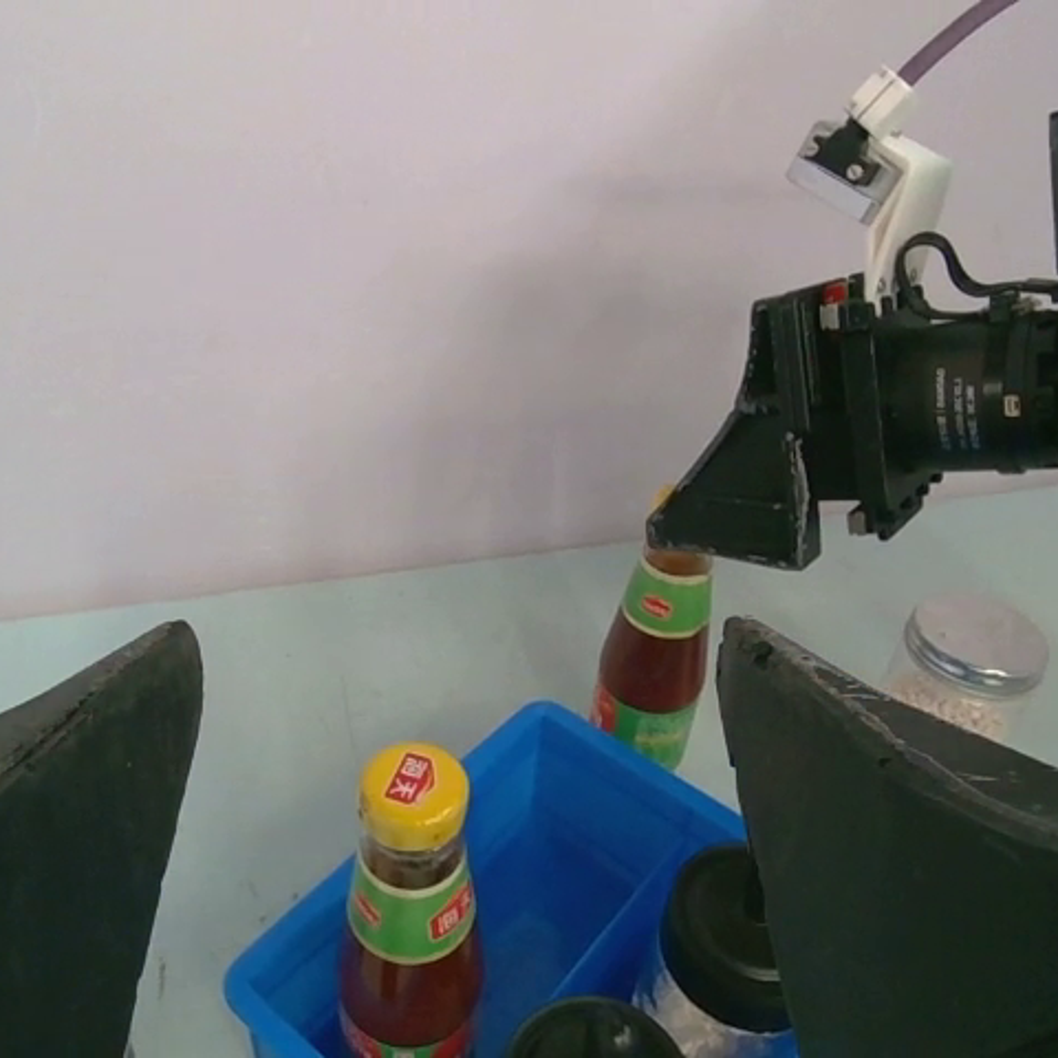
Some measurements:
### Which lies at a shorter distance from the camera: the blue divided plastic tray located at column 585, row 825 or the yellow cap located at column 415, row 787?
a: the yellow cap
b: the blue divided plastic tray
a: the yellow cap

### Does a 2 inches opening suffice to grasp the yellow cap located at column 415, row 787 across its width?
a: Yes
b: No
a: Yes

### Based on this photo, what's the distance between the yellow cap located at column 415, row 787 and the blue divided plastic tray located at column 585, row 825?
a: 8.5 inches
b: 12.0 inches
a: 8.5 inches

